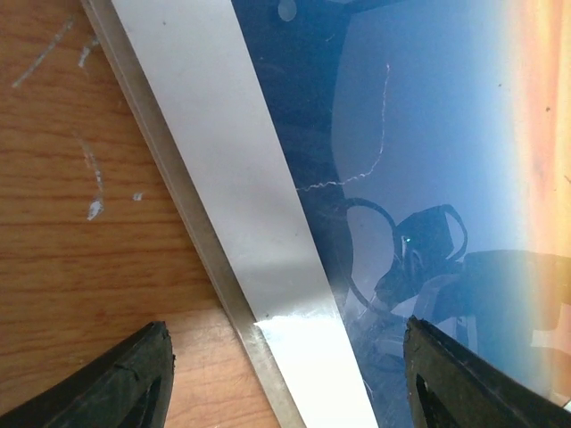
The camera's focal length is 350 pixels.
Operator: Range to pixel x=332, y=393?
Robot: About 128 mm.
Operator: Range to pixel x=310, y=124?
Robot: About 102 mm.
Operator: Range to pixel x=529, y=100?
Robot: About 137 mm.
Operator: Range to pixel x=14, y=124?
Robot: About 73 mm.
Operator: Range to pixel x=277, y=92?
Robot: About 95 mm.
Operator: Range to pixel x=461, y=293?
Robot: About 151 mm.
